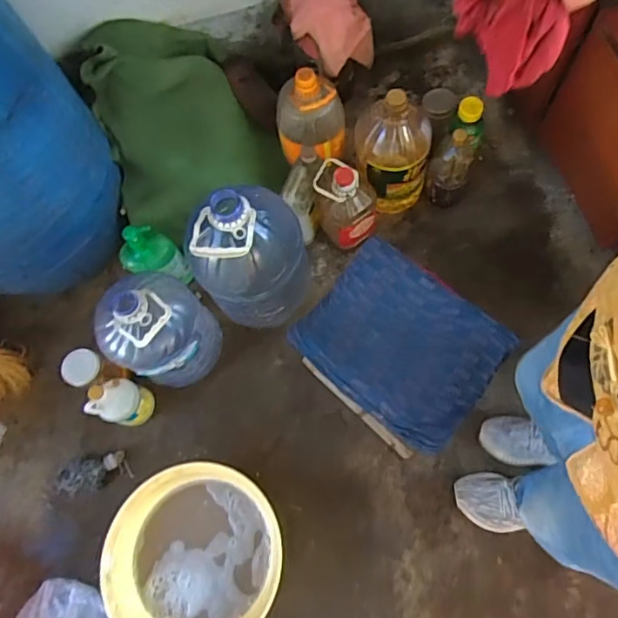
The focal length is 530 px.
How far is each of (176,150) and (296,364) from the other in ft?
1.80

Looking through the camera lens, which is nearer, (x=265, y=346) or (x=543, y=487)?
(x=543, y=487)

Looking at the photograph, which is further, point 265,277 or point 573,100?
point 573,100

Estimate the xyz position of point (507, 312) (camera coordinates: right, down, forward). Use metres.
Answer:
(0.471, 0.007, 1.242)

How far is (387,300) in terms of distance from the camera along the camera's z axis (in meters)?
0.98

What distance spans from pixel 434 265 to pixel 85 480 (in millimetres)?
900

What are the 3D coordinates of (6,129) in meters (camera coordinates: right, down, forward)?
(-0.477, -0.286, 0.858)

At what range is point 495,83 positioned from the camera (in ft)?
1.90

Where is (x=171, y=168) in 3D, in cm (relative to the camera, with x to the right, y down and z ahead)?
(-30.5, -31.4, 118.7)

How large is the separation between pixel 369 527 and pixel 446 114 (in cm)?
93.3

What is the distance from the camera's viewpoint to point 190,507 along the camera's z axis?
115.5 cm

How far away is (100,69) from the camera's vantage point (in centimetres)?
111.6

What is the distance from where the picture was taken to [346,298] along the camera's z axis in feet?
3.23

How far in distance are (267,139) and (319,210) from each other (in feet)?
0.76

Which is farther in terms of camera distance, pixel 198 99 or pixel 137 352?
pixel 198 99

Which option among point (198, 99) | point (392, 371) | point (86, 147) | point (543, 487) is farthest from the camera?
point (198, 99)

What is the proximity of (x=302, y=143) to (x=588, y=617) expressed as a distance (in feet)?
3.76

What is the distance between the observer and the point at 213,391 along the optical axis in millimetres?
1249

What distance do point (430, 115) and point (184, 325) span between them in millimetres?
733

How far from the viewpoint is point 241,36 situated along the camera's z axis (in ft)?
4.23

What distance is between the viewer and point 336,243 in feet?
4.29

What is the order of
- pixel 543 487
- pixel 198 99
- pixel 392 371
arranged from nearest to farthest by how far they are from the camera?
pixel 543 487, pixel 392 371, pixel 198 99

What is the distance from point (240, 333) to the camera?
4.199ft
